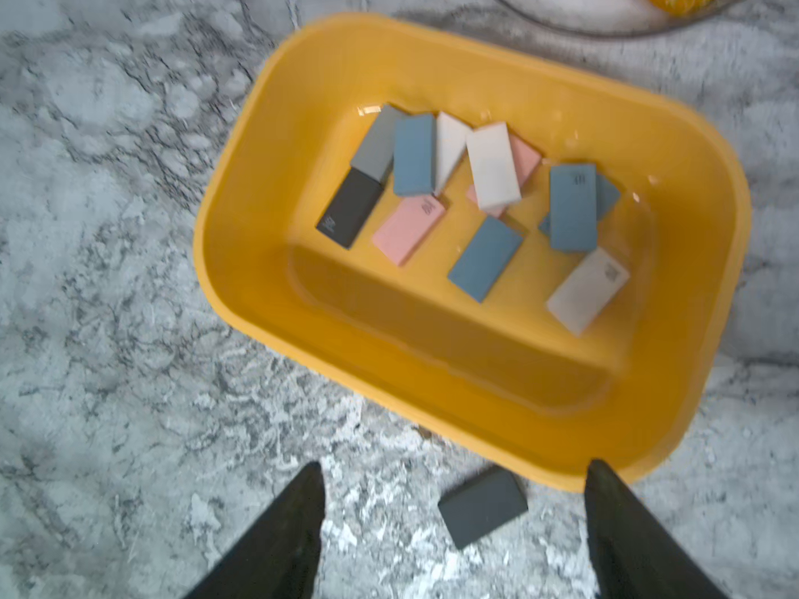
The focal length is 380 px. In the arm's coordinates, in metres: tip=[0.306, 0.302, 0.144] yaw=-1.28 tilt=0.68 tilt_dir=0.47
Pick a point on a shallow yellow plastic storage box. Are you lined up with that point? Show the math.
Shallow yellow plastic storage box: pixel (543, 399)
Going straight down, the gripper lands at: (481, 435)
Offset right in the image ≈ 0.030 m
Offset up in the image ≈ 0.008 m
Image right, in the arm's axes = (cos(yaw), sin(yaw)) = (cos(-1.28), sin(-1.28)) = (0.287, -0.958)
Image up, in the arm's axes = (-sin(yaw), cos(yaw)) = (0.958, 0.287)
Move = offset right × image right + offset up × image up = 0.030 × (0.287, -0.958) + 0.008 × (0.958, 0.287) = (0.016, -0.026) m
Target = tip + move = (0.306, 0.302) + (0.016, -0.026) = (0.322, 0.276) m
Distance to move = √(0.016² + (-0.026)²) = 0.031 m
Lined up (within 0.02 m)? 0.031 ≥ 0.02, so no
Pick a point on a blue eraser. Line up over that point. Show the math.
Blue eraser: pixel (493, 245)
Going straight down, the gripper lands at: (481, 435)
Offset right in the image ≈ 0.004 m
Offset up in the image ≈ 0.090 m
Image right, in the arm's axes = (cos(yaw), sin(yaw)) = (cos(-1.28), sin(-1.28)) = (0.287, -0.958)
Image up, in the arm's axes = (-sin(yaw), cos(yaw)) = (0.958, 0.287)
Move = offset right × image right + offset up × image up = 0.004 × (0.287, -0.958) + 0.090 × (0.958, 0.287) = (0.087, 0.022) m
Target = tip + move = (0.306, 0.302) + (0.087, 0.022) = (0.393, 0.324) m
Distance to move = √(0.087² + 0.022²) = 0.090 m
Lined up before the move (within 0.02 m)? 0.090 ≥ 0.02, so no
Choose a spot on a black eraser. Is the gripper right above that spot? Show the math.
Black eraser: pixel (486, 502)
Going straight down, the gripper lands at: (481, 435)
Offset right in the image ≈ -0.002 m
Offset up in the image ≈ -0.043 m
Image right, in the arm's axes = (cos(yaw), sin(yaw)) = (cos(-1.28), sin(-1.28)) = (0.287, -0.958)
Image up, in the arm's axes = (-sin(yaw), cos(yaw)) = (0.958, 0.287)
Move = offset right × image right + offset up × image up = -0.002 × (0.287, -0.958) + (-0.043) × (0.958, 0.287) = (-0.042, -0.010) m
Target = tip + move = (0.306, 0.302) + (-0.042, -0.010) = (0.264, 0.292) m
Distance to move = √((-0.042)² + (-0.010)²) = 0.043 m
Lined up (within 0.02 m)? 0.043 ≥ 0.02, so no
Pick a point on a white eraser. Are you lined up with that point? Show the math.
White eraser: pixel (596, 281)
Going straight down, the gripper lands at: (481, 435)
Offset right in the image ≈ 0.060 m
Offset up in the image ≈ 0.070 m
Image right, in the arm's axes = (cos(yaw), sin(yaw)) = (cos(-1.28), sin(-1.28)) = (0.287, -0.958)
Image up, in the arm's axes = (-sin(yaw), cos(yaw)) = (0.958, 0.287)
Move = offset right × image right + offset up × image up = 0.060 × (0.287, -0.958) + 0.070 × (0.958, 0.287) = (0.084, -0.037) m
Target = tip + move = (0.306, 0.302) + (0.084, -0.037) = (0.390, 0.265) m
Distance to move = √(0.084² + (-0.037)²) = 0.092 m
Lined up (within 0.02 m)? 0.092 ≥ 0.02, so no
